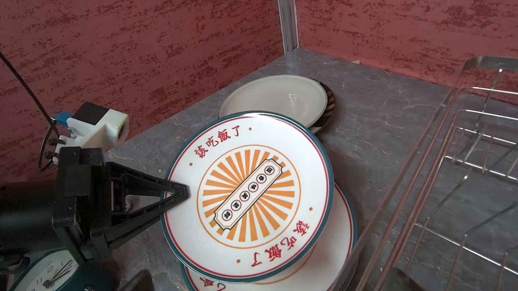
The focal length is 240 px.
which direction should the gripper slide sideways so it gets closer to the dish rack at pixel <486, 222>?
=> right
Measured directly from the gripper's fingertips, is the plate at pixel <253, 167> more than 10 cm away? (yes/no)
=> yes
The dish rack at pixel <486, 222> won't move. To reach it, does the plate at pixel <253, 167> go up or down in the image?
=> down
